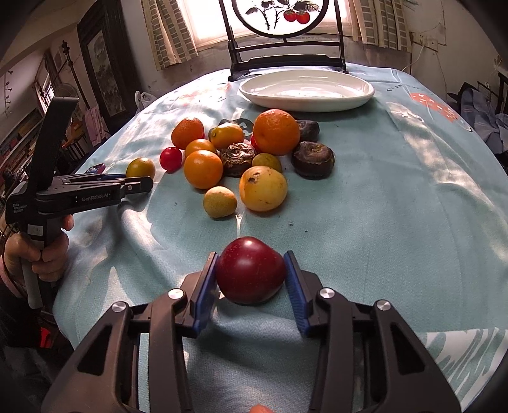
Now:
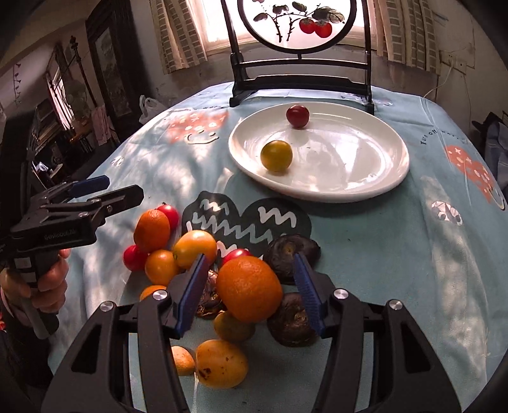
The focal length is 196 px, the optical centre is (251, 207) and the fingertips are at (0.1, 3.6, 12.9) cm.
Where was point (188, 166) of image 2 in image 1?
[204, 113]
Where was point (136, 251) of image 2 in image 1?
[173, 150]
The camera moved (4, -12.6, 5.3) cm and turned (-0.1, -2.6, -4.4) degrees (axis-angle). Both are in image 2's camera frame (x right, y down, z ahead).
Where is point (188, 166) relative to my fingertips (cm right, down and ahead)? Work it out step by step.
Match in image 1: (204, 113)
Lens distortion: too large to triangulate
Depth: about 29.5 cm
Right of the camera: about -10.1 cm
Down from the camera: about -6.5 cm
From the fingertips = (right, down, depth) - fingertips = (-10.1, -6.5, 29.5) - (0.1, 3.6, 12.9) = (-10.2, -10.1, 16.6) cm
Between the fingers? no
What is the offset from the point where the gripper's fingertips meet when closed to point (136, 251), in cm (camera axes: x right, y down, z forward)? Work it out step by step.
Match in image 1: (173, 150)
Lens distortion: too large to triangulate
Depth: about 17.5 cm
Right of the camera: about -12.1 cm
Down from the camera: about 4.6 cm
From the fingertips = (right, down, depth) - fingertips = (-12.1, 4.6, 17.5) - (0.1, 3.6, 12.9) = (-12.2, 1.0, 4.6) cm
Between the fingers? no
